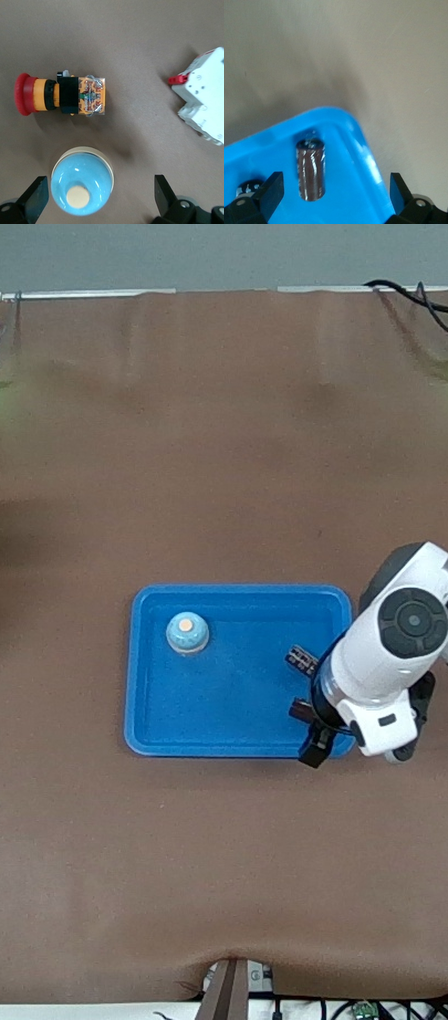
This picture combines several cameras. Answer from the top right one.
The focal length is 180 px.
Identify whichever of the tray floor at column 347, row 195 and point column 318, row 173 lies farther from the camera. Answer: the tray floor at column 347, row 195
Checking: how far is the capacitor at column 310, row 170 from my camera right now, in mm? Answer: 171 mm
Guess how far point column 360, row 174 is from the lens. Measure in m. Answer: 0.213 m
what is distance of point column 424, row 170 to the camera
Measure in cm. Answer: 22.6 cm
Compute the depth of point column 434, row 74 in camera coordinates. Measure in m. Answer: 0.195 m
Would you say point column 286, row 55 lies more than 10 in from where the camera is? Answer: nope
